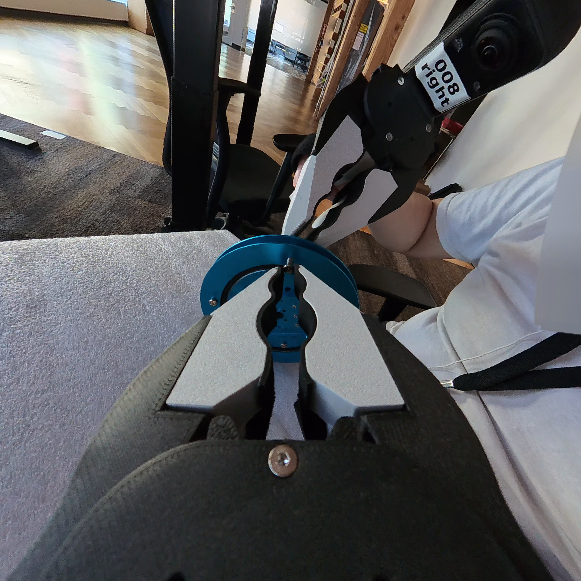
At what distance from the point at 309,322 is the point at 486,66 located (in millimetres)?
181

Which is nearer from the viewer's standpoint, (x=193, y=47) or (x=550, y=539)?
(x=550, y=539)

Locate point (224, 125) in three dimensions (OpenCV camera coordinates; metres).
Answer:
(-0.183, -0.459, 0.679)

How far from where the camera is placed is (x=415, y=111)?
0.607 feet

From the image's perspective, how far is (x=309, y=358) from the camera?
0.08m

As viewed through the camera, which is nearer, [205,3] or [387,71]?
[387,71]

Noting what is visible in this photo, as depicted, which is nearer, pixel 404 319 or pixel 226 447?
pixel 226 447

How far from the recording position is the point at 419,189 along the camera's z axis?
3.20 meters

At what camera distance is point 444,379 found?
0.28m

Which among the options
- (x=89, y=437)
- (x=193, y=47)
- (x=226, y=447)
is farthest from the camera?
(x=193, y=47)

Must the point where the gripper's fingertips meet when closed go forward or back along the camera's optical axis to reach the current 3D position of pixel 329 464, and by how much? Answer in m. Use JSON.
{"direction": "back", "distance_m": 0.103}

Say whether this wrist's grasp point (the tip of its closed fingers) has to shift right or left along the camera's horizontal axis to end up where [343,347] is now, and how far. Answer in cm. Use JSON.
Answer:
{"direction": "right", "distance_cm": 1.8}

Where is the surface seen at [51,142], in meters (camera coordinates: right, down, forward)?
(-1.510, -0.937, 1.538)

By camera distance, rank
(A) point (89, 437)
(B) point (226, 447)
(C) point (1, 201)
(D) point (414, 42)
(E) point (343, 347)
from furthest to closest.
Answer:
(D) point (414, 42)
(C) point (1, 201)
(A) point (89, 437)
(E) point (343, 347)
(B) point (226, 447)

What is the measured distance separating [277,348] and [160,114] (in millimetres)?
3188

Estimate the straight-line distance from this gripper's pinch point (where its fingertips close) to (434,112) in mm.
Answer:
172

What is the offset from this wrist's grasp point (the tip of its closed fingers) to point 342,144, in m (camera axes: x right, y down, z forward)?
(0.037, -0.086, 0.016)

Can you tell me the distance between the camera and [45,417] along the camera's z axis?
0.15 metres

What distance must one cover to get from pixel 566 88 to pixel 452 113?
123.0cm

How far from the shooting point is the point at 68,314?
19.5 cm

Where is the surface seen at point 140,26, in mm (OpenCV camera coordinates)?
(-3001, -5289, 4889)

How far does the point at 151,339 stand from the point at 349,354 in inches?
7.27

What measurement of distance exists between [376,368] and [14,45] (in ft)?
14.21

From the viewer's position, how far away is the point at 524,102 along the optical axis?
7.881 feet

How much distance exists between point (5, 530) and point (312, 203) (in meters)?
0.24

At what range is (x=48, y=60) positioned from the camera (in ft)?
7.97

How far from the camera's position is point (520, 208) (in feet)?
0.94
